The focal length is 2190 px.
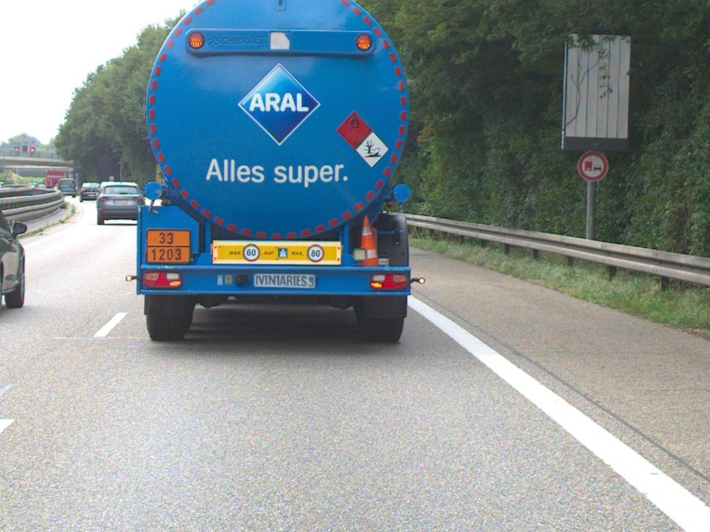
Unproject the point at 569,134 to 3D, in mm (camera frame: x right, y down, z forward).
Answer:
(5205, -3170, 53052)

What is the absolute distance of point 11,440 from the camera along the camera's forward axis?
1298 centimetres

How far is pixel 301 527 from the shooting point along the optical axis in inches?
385

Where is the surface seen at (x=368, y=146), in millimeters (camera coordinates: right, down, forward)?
(115, -1027, 18937)

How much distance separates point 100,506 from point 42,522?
585 millimetres

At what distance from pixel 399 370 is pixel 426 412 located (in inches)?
139

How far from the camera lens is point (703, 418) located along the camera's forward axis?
1469cm

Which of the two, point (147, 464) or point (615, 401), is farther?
point (615, 401)

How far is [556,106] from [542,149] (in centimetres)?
171

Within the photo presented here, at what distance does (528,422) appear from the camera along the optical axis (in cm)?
1437

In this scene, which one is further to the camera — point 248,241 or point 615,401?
point 248,241

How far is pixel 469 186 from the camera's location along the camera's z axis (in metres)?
71.7

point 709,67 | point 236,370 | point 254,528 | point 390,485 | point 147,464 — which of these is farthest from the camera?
point 709,67

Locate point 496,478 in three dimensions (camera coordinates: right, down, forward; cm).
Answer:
(75, 111, 1161)

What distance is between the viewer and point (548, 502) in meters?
10.7

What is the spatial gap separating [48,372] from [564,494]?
752 cm

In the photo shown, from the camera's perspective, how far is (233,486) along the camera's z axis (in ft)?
36.5

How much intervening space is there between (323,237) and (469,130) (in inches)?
2078

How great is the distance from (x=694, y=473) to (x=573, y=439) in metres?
1.68

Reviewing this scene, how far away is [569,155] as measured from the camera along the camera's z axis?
51.7 m

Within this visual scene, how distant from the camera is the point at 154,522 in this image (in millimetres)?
9917

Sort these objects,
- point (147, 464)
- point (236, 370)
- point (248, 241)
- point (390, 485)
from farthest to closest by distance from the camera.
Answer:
1. point (248, 241)
2. point (236, 370)
3. point (147, 464)
4. point (390, 485)
